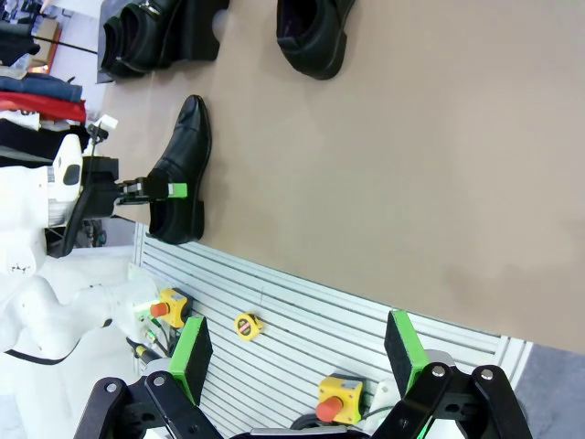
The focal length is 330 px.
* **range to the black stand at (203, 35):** 53 centimeters.
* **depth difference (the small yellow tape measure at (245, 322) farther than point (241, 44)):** 17 centimeters.
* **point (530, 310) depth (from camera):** 31 centimeters.
